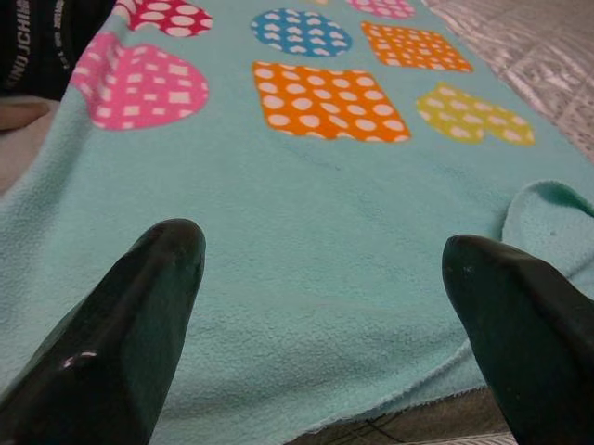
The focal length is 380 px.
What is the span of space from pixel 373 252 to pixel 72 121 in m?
0.226

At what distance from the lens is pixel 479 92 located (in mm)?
453

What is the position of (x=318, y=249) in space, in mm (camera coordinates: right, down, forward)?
(10, 18, 237)

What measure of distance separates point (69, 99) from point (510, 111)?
0.435 meters

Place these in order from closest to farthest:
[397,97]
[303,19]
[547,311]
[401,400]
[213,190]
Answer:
[547,311] < [401,400] < [213,190] < [397,97] < [303,19]

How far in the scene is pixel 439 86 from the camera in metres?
0.444

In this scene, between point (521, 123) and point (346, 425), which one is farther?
point (521, 123)

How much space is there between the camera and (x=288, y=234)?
24.1cm

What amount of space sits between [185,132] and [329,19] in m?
0.339

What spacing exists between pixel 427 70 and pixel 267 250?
0.364 meters

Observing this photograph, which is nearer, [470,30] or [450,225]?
[450,225]

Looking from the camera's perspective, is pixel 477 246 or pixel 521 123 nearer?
pixel 477 246

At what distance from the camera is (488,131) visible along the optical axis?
38.7 cm

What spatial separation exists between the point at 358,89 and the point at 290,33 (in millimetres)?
142

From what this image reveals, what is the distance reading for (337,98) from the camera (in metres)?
0.381

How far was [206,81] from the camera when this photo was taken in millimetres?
354

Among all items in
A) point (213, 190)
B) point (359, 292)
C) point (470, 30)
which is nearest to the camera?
point (359, 292)

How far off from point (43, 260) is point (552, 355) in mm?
222

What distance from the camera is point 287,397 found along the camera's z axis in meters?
0.180

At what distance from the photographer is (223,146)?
291mm

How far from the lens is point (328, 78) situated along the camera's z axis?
0.408 m

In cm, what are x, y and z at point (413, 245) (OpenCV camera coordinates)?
(7.5, 1.7, 25.5)

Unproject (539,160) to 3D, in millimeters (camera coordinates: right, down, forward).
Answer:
(229, -58, 366)
